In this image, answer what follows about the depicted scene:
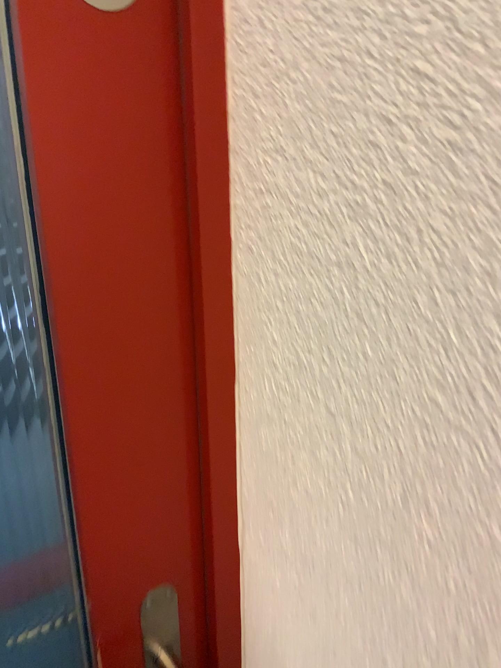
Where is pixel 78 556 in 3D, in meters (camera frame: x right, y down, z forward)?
(-0.15, 0.20, 0.48)

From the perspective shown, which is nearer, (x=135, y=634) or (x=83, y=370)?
(x=83, y=370)

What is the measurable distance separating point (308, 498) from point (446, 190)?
0.84 ft

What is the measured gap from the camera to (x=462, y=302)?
283mm

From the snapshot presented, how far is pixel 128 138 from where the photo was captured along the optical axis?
1.38ft

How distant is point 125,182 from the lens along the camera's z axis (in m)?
0.42

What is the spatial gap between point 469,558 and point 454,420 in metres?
0.08

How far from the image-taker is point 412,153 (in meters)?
0.29

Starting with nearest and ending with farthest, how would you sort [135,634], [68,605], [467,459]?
1. [467,459]
2. [135,634]
3. [68,605]

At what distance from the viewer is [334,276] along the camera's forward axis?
0.36m

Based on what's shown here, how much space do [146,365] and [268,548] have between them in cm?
20

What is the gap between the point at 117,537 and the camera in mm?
495

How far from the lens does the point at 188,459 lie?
1.71 ft

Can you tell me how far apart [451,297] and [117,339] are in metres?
0.26

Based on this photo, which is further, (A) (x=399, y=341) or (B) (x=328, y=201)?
(B) (x=328, y=201)

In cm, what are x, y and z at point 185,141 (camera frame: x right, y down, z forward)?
(-5, -14, 42)

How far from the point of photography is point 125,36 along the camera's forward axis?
1.29 feet

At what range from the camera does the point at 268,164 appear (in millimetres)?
401

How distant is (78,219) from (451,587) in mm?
342

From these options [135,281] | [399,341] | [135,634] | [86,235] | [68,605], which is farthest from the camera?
[68,605]

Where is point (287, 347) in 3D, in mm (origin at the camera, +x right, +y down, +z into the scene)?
(28, 15, 421)

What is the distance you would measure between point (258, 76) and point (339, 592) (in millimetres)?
376

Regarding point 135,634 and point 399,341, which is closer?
point 399,341
